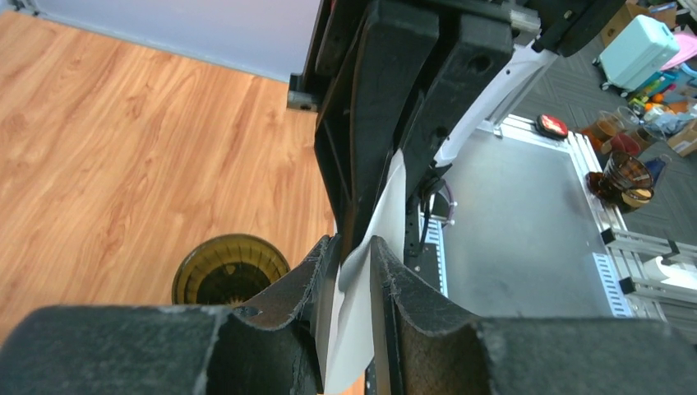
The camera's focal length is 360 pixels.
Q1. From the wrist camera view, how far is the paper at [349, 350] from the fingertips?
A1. roughly 58 millimeters

